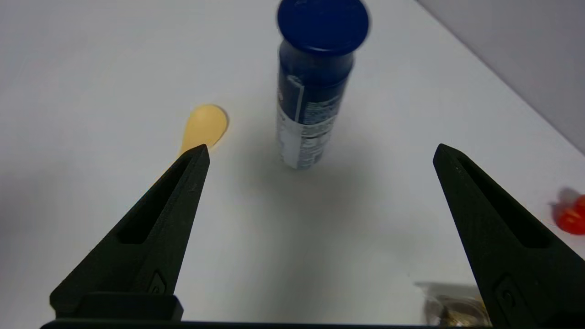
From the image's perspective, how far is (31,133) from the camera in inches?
12.34

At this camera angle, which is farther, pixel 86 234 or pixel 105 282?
pixel 86 234

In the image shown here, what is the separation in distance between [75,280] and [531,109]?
1.572 feet

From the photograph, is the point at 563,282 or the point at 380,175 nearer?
the point at 563,282

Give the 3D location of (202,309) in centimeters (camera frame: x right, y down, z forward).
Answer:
(-8.3, 12.6, 26.5)

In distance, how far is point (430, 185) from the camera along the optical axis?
13.01 inches

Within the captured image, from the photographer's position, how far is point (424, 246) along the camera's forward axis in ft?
0.996

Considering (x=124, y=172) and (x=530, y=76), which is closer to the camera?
(x=124, y=172)

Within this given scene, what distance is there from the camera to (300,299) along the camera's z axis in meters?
0.275

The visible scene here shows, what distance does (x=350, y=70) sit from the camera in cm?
17.9

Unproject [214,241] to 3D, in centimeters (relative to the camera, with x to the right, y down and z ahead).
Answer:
(-7.8, 7.1, 28.8)

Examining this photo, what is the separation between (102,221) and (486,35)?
0.490 metres

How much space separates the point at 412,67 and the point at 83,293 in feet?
1.379

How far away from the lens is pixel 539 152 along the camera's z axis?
35.9 cm

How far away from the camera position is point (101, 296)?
62 mm

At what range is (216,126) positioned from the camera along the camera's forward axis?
331mm

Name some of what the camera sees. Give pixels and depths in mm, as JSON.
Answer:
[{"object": "bottle", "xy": [316, 91], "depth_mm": 181}, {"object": "red tomato", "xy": [571, 220], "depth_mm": 300}]

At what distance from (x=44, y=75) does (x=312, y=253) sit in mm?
364
